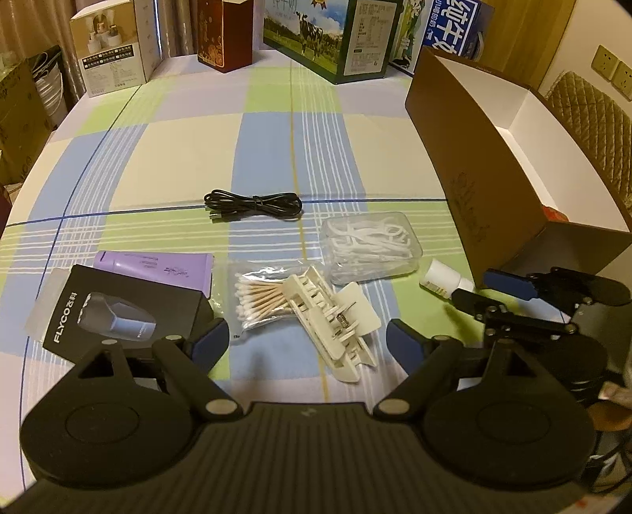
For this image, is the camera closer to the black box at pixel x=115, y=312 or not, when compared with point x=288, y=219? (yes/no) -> yes
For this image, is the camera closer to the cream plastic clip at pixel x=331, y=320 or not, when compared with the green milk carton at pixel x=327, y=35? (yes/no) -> yes
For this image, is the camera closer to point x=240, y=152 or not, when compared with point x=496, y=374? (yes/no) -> no
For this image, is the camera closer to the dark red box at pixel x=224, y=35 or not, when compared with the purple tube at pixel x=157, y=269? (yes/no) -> no
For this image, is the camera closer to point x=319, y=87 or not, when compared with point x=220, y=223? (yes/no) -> no
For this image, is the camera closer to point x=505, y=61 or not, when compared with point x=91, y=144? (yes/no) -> no
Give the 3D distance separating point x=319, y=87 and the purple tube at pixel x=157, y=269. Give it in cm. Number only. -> 39.0
